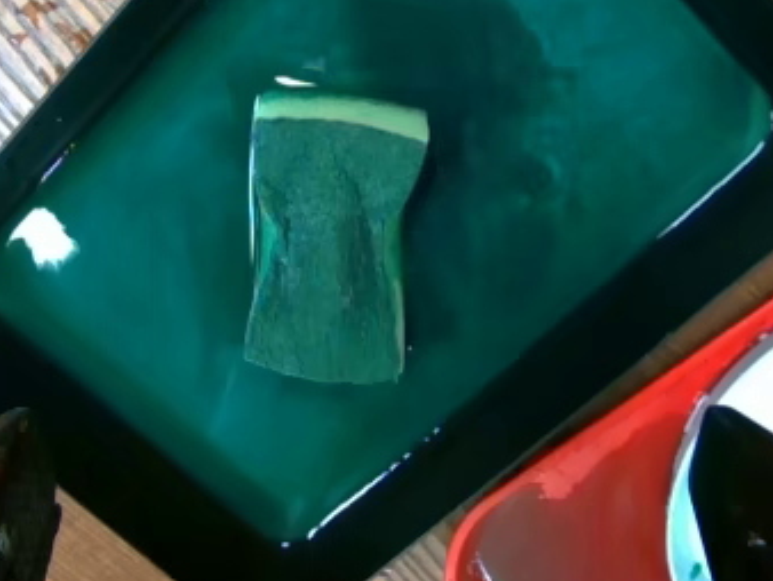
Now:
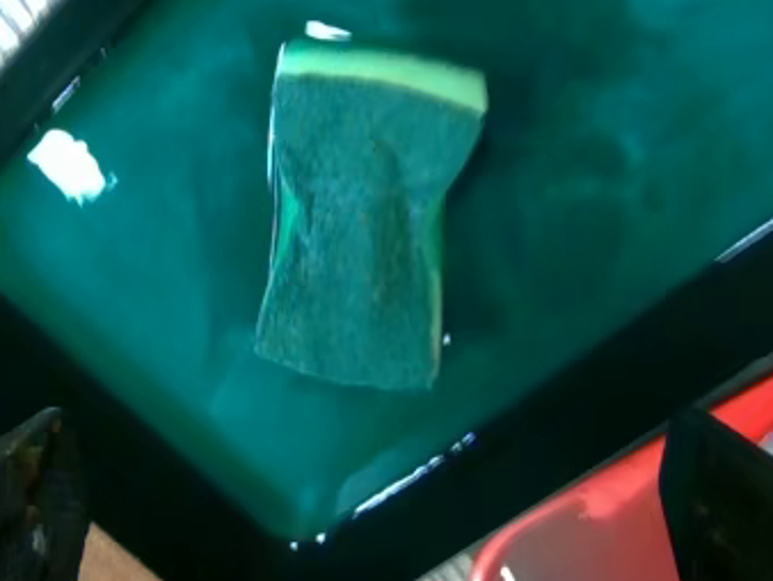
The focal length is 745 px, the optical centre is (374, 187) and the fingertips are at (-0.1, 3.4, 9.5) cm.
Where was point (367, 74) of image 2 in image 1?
[328, 116]
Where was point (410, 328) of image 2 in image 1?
[377, 329]
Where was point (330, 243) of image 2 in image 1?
[305, 260]
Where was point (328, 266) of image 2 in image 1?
[304, 280]
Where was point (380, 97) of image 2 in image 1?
[341, 133]
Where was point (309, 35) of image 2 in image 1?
[280, 86]
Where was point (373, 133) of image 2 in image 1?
[337, 164]
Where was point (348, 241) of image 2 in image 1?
[320, 256]
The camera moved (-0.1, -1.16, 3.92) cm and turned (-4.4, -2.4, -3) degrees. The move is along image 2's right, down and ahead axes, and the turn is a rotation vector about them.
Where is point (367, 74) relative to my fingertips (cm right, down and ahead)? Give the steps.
Match in image 1: (328, 116)
Lens distortion: small
Corrected for the turn = (328, 116) rotated by (4.4, 2.4, 3) degrees = (364, 56)
Parallax in y = 56 - 74 = -18 px
Pixels from centre = 56 - 187 = -131 px
Depth = (focal length * move down - pixels from centre * move ahead) / parallax = (745 * (-1.16) - (-131) * 3.92) / (-18) = (-864.2 - (-513.52)) / (-18) = -350.68 / (-18) = 19.5 cm
Right of the camera = (x - centre x) * depth / focal length = (367 - 374) * 19.5 / 745 = -0.2 cm
Down from the camera = (y - centre y) * depth / focal length = (74 - 187) * 19.5 / 745 = -3.0 cm
Offset = (right, down, depth) - fingertips = (-0.2, -3.0, 19.5) - (-0.1, 3.4, 9.5) = (-0.1, -6.4, 10.0) cm
Would closing now pinch that exact spot? no
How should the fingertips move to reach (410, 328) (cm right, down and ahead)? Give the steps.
Match in image 1: (377, 329)
Lens distortion: small
Corrected for the turn = (377, 329) rotated by (4.4, 2.4, 3) degrees = (402, 271)
Parallax in y = 271 - 328 = -57 px
Pixels from centre = 271 - 187 = 84 px
Depth = (focal length * move down - pixels from centre * move ahead) / parallax = (745 * (-1.16) - 84 * 3.92) / (-57) = (-864.2 - 329.28) / (-57) = -1193.48 / (-57) = 20.9 cm
Right of the camera = (x - centre x) * depth / focal length = (410 - 374) * 20.9 / 745 = 1.0 cm
Down from the camera = (y - centre y) * depth / focal length = (328 - 187) * 20.9 / 745 = 4.0 cm
Offset = (right, down, depth) - fingertips = (1.0, 4.0, 20.9) - (-0.1, 3.4, 9.5) = (1.1, 0.6, 11.4) cm
Would closing now pinch that exact spot? no
